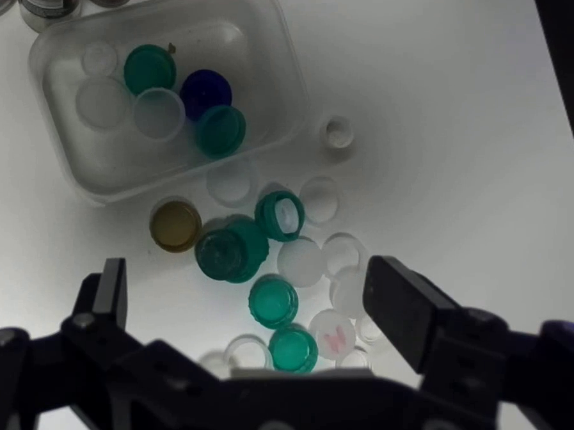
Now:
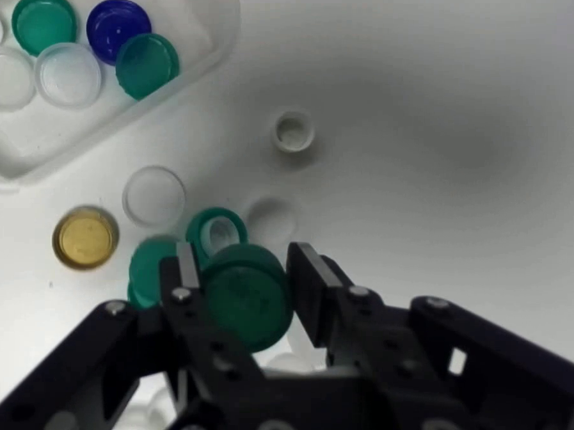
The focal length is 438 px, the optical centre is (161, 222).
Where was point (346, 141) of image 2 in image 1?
[375, 139]
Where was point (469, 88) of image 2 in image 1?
[463, 97]
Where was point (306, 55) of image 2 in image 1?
[344, 69]
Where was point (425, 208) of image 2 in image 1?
[433, 192]
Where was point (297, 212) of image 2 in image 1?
[340, 197]
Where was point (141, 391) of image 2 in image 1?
[223, 348]
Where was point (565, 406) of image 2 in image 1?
on the gripper
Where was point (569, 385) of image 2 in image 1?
on the gripper
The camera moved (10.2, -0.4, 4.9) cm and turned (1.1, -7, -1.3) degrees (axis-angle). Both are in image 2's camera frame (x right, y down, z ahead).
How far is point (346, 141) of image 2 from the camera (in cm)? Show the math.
Same point in image 1: (375, 139)
Lens distortion: small
Corrected for the turn = (375, 139) rotated by (-1.1, 7, 1.3) degrees = (447, 148)
Disparity in x = 447 - 346 = 101 px
Pixels from centre = 447 - 161 = 286 px
Depth = (focal length · move right - pixels from centre · move ahead) / disparity = (438 · 10.2 - 286 · 4.9) / 101 = (4467.6 - 1401.4) / 101 = 3066.2 / 101 = 30.4 cm
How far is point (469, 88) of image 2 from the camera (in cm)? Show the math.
Same point in image 1: (463, 97)
Lens distortion: small
Corrected for the turn = (463, 97) rotated by (-1.1, 7, 1.3) degrees = (551, 102)
Disparity in x = 551 - 469 = 82 px
Pixels from centre = 551 - 161 = 390 px
Depth = (focal length · move right - pixels from centre · move ahead) / disparity = (438 · 10.2 - 390 · 4.9) / 82 = (4467.6 - 1911) / 82 = 2556.6 / 82 = 31.2 cm
